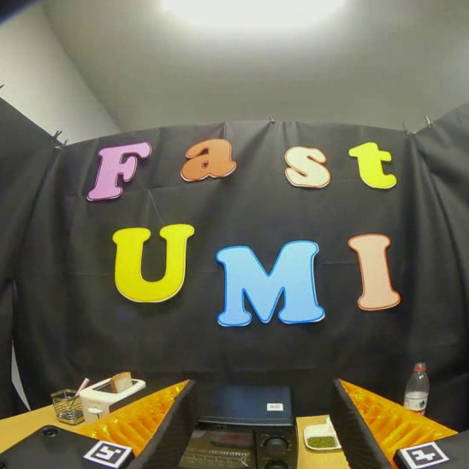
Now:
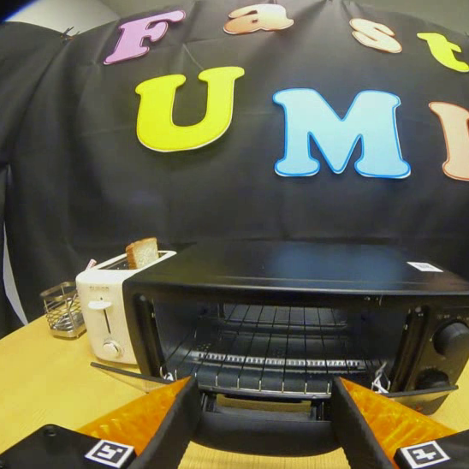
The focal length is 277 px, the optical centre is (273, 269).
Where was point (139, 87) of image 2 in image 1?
[115, 236]
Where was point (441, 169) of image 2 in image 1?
[356, 304]
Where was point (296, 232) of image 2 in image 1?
[234, 367]
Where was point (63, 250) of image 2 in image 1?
[63, 364]
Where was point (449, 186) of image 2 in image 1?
[365, 316]
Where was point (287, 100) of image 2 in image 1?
[227, 258]
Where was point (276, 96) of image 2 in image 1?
[218, 254]
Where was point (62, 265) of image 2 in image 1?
[63, 376]
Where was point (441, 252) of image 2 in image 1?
[358, 372]
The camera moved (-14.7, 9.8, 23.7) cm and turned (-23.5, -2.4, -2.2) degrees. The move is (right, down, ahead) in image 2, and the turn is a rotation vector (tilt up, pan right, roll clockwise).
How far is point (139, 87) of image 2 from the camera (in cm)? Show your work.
Match in image 1: (115, 236)
Lens distortion: too large to triangulate
Estimated depth ≈ 55.4 cm
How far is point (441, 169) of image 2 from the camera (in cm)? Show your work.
Match in image 1: (356, 304)
Lens distortion: too large to triangulate
Estimated depth ≈ 60.0 cm
